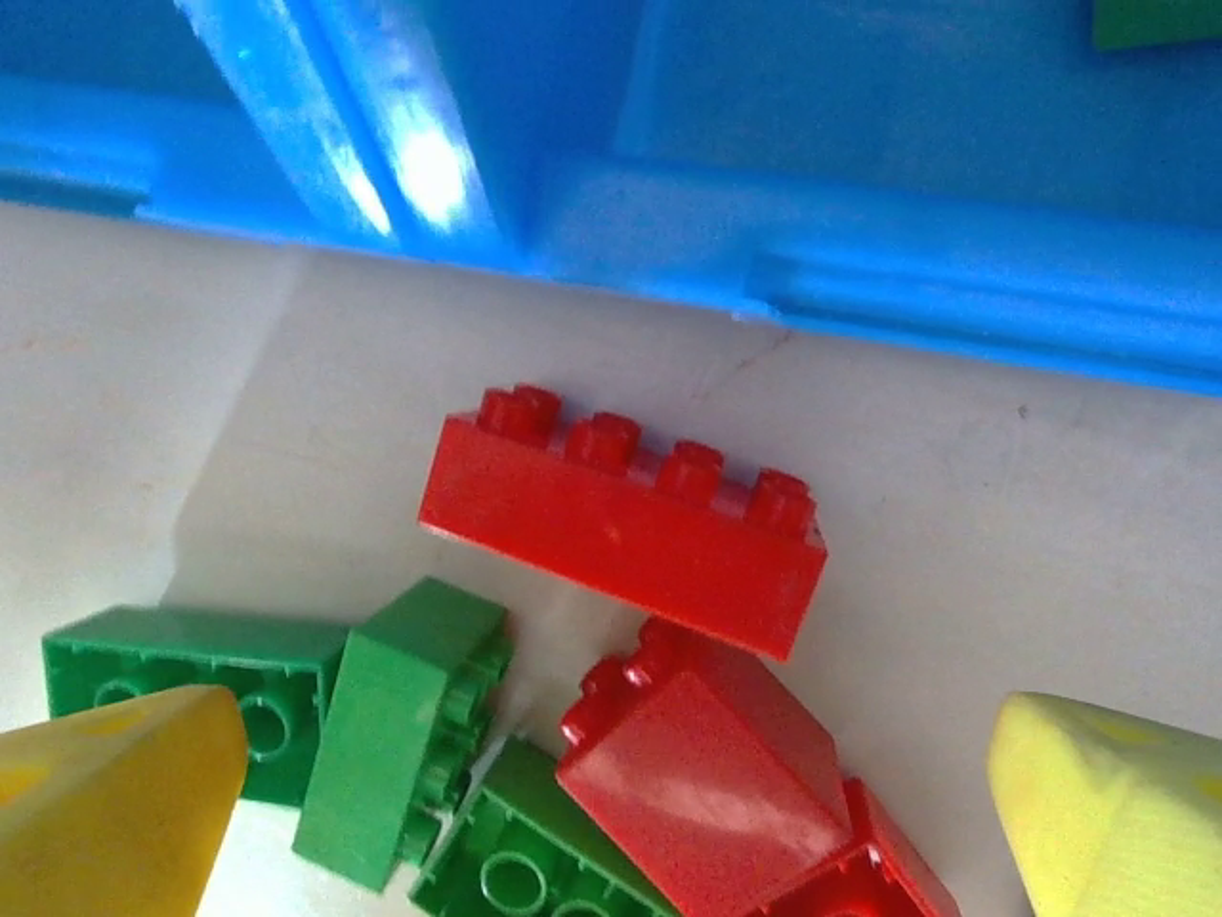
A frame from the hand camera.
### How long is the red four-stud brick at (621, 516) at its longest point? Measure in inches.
2.5 inches

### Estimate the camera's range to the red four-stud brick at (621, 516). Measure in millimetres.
117 millimetres

